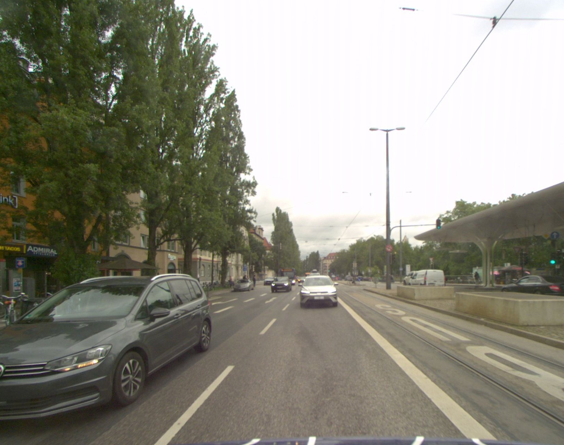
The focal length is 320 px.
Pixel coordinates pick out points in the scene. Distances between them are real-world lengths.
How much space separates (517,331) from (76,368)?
8.72 metres

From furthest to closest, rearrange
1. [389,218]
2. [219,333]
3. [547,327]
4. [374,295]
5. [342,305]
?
[389,218], [374,295], [342,305], [219,333], [547,327]

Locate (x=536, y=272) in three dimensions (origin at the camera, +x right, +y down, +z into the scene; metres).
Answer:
(24.52, 4.69, 28.02)

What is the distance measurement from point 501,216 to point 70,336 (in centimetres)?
3372

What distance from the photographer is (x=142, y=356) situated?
4169mm

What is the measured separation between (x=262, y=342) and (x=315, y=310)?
6.27 metres

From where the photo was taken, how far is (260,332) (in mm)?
9095

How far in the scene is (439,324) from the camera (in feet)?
29.5

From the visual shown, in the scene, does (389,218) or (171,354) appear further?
(389,218)

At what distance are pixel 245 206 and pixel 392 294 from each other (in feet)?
90.3

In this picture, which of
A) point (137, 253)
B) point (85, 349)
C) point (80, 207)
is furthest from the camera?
point (137, 253)

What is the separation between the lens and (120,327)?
427 centimetres

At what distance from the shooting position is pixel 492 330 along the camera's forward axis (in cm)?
757

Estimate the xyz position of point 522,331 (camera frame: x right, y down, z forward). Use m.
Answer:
(5.85, 2.59, 6.86)

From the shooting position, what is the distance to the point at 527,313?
6.96m

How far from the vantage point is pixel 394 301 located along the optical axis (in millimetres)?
16872

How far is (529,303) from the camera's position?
24.1ft

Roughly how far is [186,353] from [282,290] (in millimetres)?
25063

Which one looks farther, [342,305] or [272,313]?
[342,305]

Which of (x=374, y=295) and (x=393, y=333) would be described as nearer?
(x=393, y=333)

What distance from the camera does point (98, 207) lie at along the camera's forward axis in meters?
19.8

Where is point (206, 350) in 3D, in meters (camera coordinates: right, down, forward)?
(-1.58, 2.70, 6.53)

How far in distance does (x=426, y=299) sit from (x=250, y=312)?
8970 mm
